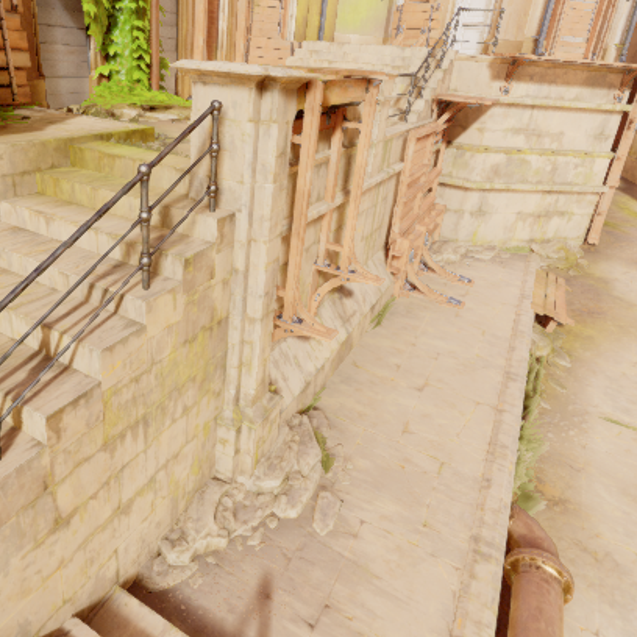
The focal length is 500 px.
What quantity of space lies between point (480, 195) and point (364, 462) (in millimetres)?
9480

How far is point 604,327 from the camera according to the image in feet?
40.1

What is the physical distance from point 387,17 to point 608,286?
11.7 meters

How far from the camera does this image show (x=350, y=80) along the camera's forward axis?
538 centimetres

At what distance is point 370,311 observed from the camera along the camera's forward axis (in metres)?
9.59

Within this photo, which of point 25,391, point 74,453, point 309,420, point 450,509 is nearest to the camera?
point 25,391

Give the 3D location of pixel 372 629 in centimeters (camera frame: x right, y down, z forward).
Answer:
(43, 274, 497)

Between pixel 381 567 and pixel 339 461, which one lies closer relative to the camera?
pixel 381 567

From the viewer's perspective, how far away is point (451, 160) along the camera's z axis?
13482mm

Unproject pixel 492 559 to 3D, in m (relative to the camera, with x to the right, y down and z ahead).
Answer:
(1.74, 2.43, 5.80)

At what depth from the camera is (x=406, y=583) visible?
17.8 feet

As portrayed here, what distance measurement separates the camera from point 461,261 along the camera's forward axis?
45.1 feet

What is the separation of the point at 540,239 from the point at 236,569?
13073mm

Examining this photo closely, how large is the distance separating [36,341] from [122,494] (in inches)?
59.2

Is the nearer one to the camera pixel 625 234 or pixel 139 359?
pixel 139 359

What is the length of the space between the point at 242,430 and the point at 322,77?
3747mm

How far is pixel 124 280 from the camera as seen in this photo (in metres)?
3.96

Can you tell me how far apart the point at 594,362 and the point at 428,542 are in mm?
7144

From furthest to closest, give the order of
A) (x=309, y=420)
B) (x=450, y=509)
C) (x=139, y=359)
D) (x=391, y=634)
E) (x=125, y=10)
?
1. (x=125, y=10)
2. (x=309, y=420)
3. (x=450, y=509)
4. (x=391, y=634)
5. (x=139, y=359)

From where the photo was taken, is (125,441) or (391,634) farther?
(391,634)

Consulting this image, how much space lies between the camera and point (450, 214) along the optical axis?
1408 cm

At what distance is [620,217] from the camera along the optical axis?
17.7 metres

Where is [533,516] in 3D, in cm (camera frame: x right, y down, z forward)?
(290, 266, 777)
